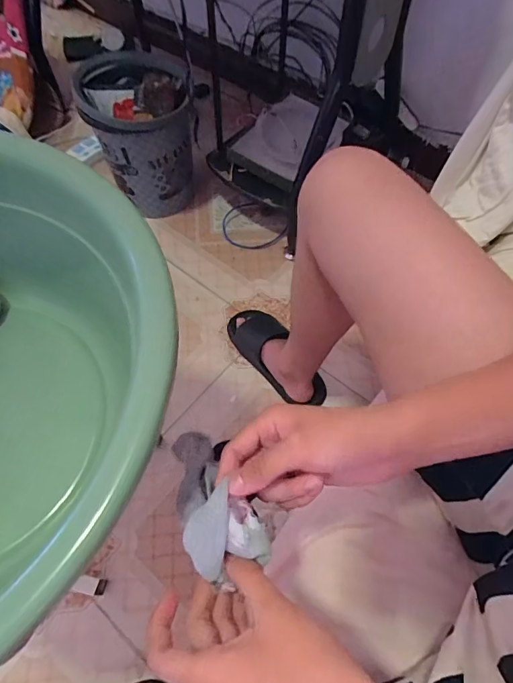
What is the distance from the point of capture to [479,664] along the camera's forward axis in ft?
0.99

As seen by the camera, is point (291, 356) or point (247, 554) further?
point (291, 356)

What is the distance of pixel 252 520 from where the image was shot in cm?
29.6

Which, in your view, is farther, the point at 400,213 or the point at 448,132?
the point at 448,132

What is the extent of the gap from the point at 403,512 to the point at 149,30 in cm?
230.5

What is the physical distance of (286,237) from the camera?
45.06 inches

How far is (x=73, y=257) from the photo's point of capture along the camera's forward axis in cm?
46.0

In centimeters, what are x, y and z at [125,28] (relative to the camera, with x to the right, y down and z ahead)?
(-65.6, -156.5, 204.8)

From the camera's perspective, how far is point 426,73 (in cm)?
91.1

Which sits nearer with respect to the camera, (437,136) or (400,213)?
(400,213)

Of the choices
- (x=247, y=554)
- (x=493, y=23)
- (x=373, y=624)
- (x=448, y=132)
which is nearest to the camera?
(x=247, y=554)

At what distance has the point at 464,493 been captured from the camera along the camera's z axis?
0.39 metres

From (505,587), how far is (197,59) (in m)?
1.92

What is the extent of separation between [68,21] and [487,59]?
2054 mm

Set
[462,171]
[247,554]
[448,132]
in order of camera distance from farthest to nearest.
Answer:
[448,132] > [462,171] > [247,554]

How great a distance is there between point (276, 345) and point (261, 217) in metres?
0.51

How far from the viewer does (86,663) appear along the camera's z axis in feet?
2.17

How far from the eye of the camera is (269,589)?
0.885 feet

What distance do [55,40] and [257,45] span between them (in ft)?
3.31

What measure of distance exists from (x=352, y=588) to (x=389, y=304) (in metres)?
0.28

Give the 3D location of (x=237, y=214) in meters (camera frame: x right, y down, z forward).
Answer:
(-0.057, -0.380, 1.225)

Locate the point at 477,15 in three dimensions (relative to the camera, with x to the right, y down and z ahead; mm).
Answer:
(415, -613, 771)

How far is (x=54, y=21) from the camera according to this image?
1.95 m
